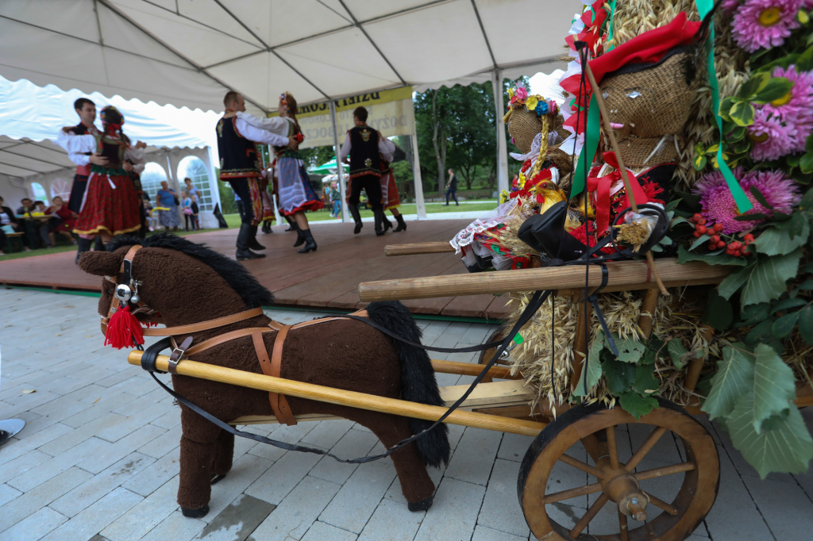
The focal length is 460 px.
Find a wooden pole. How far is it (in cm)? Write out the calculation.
Position in the image: (341, 397)
Opposite edges: (127, 358), (540, 429)
Apparent size = √((540 − 127)² + (429 − 358)²) = 419 px
Real size ≈ 101.5 cm
Distance = focal length × real size ÷ apparent size = 460 × 101.5 ÷ 419 = 111.4 cm
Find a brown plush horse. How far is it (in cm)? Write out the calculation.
Position in the image: (303, 360)
Opposite edges: (78, 262), (446, 444)
Apparent size = √((446 − 78)² + (444 − 262)²) = 411 px
Real size ≈ 107.6 cm
Distance = focal length × real size ÷ apparent size = 460 × 107.6 ÷ 411 = 120.4 cm
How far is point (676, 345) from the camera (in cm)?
101.2
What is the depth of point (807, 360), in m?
1.01
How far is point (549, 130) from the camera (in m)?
1.44
